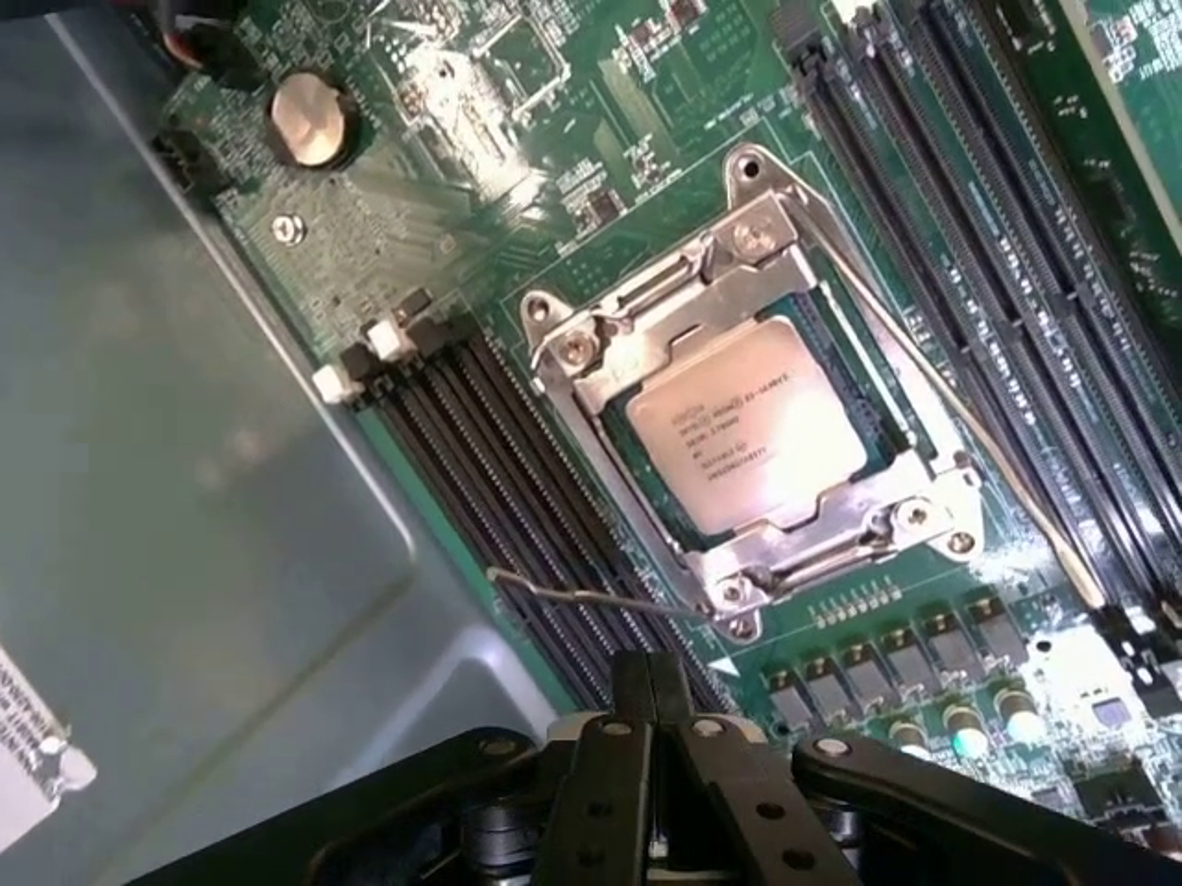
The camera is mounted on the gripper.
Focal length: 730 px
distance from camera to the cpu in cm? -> 16.2 cm
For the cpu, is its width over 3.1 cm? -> yes
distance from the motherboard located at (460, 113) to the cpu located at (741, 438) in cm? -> 9.7 cm
